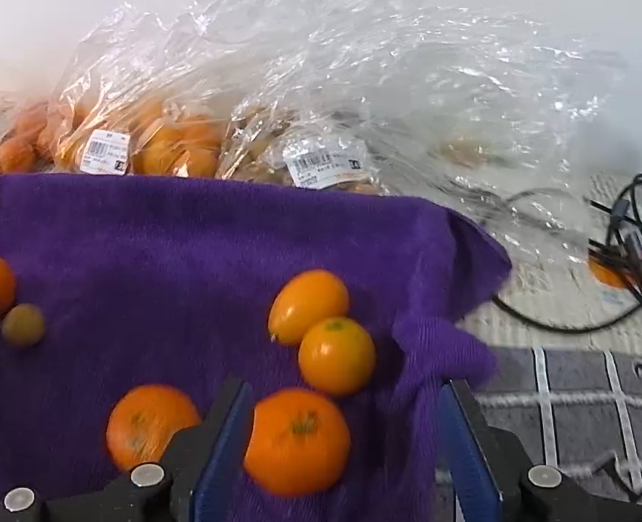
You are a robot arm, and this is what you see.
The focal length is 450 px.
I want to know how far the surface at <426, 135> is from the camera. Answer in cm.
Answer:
Its depth is about 29.8 cm.
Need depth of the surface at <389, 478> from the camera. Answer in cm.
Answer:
The depth is 15.5 cm.
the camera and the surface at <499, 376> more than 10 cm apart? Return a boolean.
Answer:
true
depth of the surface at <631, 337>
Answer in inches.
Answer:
Approximately 8.4 in.
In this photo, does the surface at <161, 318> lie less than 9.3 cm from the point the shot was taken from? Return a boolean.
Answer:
false
